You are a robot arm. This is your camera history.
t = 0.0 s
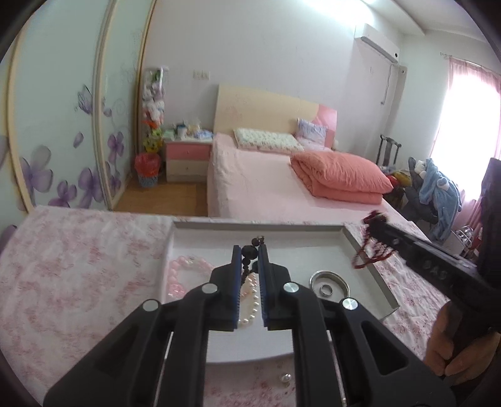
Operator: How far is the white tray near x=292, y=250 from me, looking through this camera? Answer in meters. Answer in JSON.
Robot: {"value_m": 0.33}
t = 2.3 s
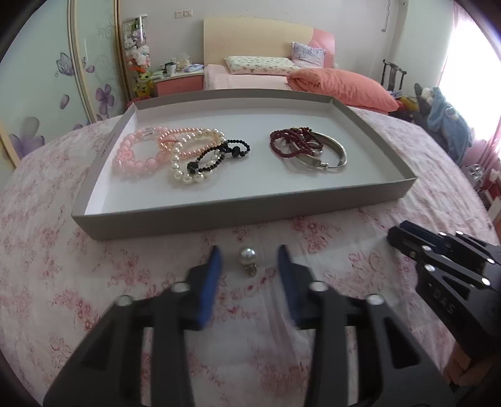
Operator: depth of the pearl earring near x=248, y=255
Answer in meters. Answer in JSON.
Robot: {"value_m": 0.12}
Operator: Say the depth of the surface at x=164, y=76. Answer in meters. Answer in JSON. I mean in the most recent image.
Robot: {"value_m": 1.37}
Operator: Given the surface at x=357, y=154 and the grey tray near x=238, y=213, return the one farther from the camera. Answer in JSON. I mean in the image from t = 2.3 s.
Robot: {"value": "surface at x=357, y=154"}
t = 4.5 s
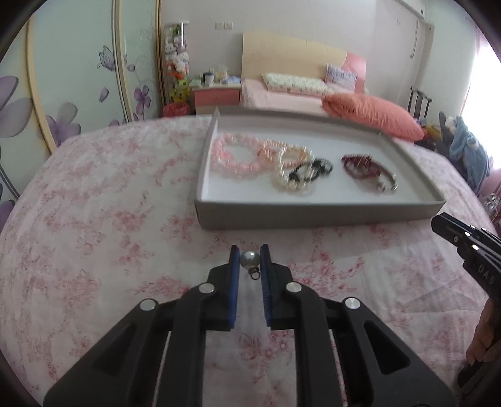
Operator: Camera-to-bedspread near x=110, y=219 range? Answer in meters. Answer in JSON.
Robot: {"value_m": 0.16}
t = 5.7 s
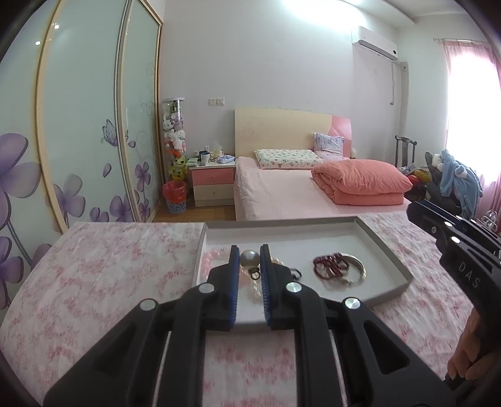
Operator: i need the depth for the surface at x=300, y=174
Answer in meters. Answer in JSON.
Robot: {"value_m": 1.73}
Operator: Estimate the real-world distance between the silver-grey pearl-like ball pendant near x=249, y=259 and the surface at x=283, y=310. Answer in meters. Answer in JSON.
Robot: {"value_m": 0.06}
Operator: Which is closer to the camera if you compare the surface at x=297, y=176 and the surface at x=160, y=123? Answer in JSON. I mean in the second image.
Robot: {"value": "surface at x=297, y=176"}
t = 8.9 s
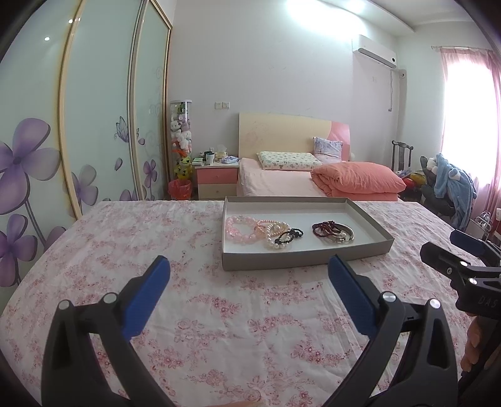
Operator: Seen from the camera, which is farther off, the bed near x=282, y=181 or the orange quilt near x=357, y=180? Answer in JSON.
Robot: {"value": "bed"}
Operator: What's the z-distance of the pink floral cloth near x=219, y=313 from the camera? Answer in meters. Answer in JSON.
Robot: {"value_m": 0.21}
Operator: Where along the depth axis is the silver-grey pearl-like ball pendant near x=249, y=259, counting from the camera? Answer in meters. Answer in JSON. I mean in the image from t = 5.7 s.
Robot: {"value_m": 0.12}
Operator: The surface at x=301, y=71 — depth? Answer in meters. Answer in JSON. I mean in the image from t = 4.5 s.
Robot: {"value_m": 1.70}
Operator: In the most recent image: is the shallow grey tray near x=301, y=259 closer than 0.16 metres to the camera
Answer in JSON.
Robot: {"value": false}
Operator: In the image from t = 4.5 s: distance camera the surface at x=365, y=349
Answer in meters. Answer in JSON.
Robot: {"value_m": 0.04}
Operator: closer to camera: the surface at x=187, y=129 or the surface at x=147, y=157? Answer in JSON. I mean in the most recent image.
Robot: {"value": "surface at x=147, y=157"}
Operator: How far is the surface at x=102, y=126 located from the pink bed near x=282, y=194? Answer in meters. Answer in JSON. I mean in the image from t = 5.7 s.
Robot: {"value_m": 1.36}
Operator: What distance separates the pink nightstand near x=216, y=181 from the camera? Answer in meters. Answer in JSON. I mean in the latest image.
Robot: {"value_m": 2.08}
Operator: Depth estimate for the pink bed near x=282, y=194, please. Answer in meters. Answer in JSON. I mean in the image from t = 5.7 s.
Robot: {"value_m": 1.33}
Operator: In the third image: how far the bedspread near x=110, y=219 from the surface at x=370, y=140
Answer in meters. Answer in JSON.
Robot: {"value_m": 0.45}
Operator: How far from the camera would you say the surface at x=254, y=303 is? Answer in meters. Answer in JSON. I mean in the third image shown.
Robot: {"value_m": 0.13}
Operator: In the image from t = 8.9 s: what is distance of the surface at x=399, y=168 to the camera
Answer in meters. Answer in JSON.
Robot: {"value_m": 2.12}
